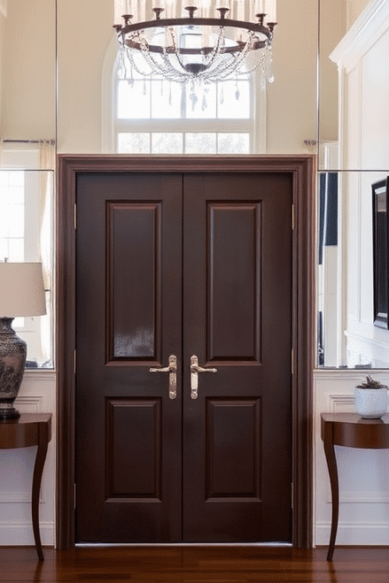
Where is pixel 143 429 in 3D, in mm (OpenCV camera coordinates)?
(-289, 792, 5918)

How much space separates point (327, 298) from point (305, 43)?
143 centimetres

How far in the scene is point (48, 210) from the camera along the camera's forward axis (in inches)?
227

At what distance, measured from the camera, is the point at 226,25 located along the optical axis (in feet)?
11.6

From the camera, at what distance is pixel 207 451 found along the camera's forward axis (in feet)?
19.5

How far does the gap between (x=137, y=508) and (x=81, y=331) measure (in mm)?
1065

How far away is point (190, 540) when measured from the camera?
594cm

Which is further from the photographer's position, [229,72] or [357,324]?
[357,324]

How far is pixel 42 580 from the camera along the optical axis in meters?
5.18

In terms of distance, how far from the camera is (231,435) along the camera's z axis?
593cm

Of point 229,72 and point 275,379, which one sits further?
point 275,379

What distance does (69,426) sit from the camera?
19.1ft

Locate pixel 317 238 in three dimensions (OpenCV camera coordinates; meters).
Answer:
(0.70, -0.30, 5.83)

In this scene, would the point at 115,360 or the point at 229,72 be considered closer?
the point at 229,72

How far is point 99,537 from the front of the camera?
590cm

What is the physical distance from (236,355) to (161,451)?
699 mm

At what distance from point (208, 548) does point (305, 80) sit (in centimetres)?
268

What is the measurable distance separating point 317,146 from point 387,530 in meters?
2.19

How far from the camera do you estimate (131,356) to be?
591 centimetres

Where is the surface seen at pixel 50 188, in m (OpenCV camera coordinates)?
(-0.81, -0.57, 5.76)

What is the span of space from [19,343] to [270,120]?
73.2 inches
